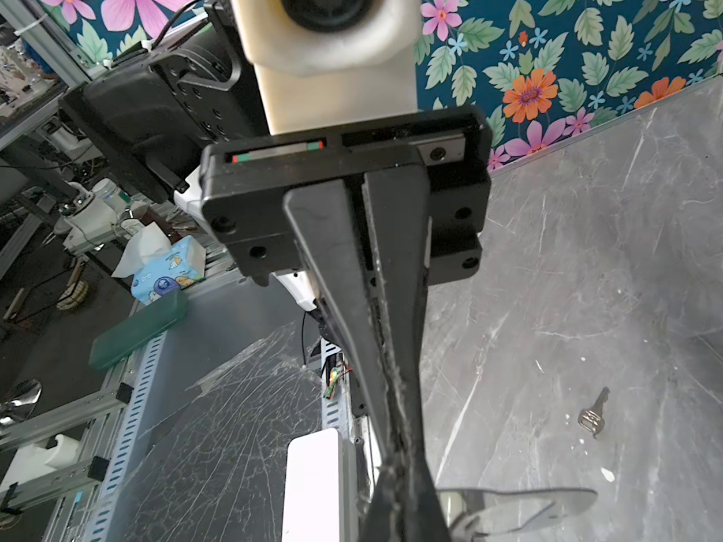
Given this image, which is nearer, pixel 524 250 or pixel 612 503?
pixel 612 503

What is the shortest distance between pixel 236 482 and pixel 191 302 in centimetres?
40.0

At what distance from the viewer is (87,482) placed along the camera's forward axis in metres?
0.670

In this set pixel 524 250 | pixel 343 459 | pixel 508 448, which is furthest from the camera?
pixel 524 250

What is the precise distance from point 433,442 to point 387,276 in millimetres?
422

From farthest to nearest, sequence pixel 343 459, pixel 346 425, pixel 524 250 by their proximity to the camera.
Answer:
pixel 524 250 > pixel 346 425 > pixel 343 459

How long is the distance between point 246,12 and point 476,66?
67.1cm

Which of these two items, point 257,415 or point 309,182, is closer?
point 309,182

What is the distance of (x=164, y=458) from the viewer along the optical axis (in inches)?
25.21

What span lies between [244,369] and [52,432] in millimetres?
392

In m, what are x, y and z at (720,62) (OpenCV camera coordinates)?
(0.682, -0.372, 0.651)

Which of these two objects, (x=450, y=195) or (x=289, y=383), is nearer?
(x=450, y=195)

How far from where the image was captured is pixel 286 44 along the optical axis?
8.9 cm

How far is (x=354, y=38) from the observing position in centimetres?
8.9

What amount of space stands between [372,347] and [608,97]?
0.827 meters

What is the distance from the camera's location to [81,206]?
3.836 ft

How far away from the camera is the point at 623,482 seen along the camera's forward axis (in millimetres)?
370

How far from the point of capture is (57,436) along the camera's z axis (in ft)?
2.504

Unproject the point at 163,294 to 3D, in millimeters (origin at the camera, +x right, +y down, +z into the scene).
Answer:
(-410, 43, 876)

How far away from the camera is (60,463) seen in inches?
28.82

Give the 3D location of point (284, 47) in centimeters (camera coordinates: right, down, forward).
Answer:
(-1.7, -4.8, 8.9)

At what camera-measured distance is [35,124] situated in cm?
74.6

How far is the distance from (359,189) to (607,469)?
0.420m
